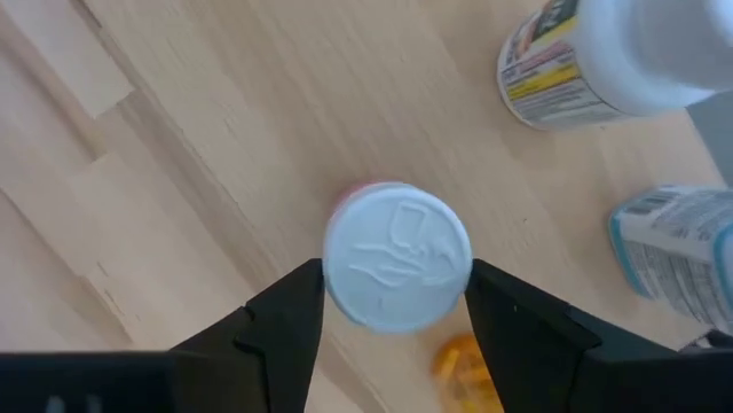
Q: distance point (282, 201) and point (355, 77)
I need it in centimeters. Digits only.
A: 6.3
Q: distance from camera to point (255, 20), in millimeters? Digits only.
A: 156
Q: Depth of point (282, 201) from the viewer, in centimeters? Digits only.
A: 16.7
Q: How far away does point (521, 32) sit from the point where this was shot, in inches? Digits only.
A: 5.7
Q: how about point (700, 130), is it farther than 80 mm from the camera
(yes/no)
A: Yes.
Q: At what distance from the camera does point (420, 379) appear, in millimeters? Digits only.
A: 182
